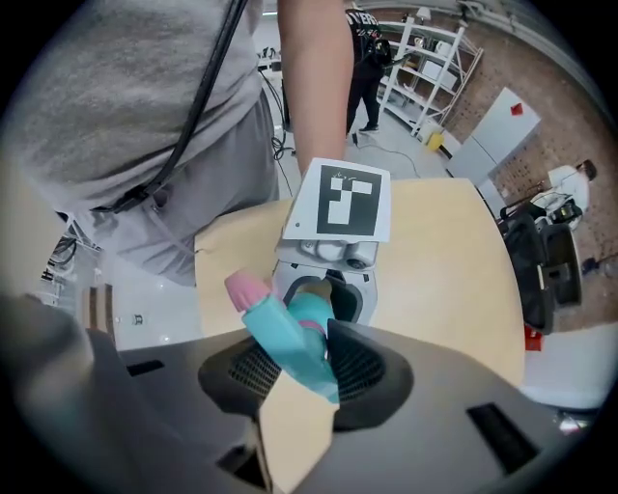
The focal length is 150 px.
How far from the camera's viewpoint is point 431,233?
30.8cm

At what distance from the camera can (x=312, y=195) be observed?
0.111 m

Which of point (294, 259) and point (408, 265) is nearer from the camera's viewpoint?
point (294, 259)

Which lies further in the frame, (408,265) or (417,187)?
(417,187)

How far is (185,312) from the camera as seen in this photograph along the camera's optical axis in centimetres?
102.5

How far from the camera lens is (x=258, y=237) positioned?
309 mm

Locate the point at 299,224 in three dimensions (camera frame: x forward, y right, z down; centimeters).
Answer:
(11.7, -0.7, -2.1)

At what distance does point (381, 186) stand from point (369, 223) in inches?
1.34

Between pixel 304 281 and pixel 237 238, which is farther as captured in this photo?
pixel 237 238

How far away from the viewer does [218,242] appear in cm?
30.6

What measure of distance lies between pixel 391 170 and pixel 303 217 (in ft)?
6.385

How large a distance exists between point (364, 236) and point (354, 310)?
9.6cm

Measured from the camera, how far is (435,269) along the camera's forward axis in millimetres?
277

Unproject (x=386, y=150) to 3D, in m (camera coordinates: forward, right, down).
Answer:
(1.615, 1.054, -1.345)

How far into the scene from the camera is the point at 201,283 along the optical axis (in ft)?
0.905

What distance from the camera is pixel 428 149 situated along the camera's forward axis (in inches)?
67.87

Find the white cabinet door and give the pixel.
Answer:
(495, 130)
